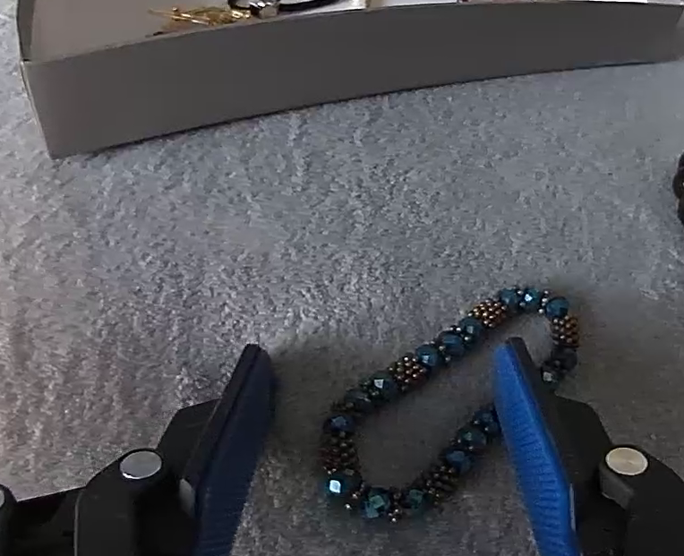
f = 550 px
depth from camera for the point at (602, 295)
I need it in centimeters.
14.2 centimeters
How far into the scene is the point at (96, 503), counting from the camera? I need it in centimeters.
6.9 centimeters
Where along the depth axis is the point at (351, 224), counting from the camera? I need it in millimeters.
150 millimeters
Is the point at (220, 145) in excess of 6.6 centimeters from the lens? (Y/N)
Y
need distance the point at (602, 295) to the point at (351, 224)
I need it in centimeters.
7.3 centimeters
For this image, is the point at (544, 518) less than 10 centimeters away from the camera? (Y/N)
Y
